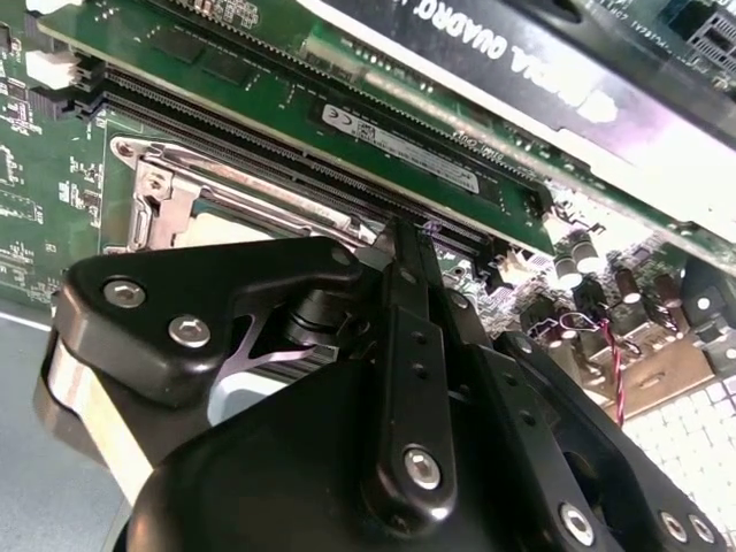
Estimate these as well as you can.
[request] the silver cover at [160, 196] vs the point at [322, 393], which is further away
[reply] silver cover at [160, 196]
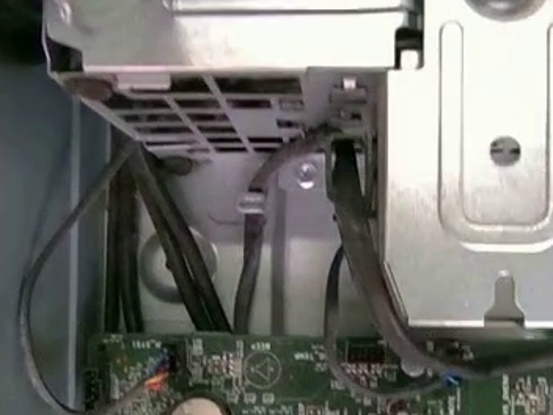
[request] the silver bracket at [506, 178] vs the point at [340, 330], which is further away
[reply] point at [340, 330]
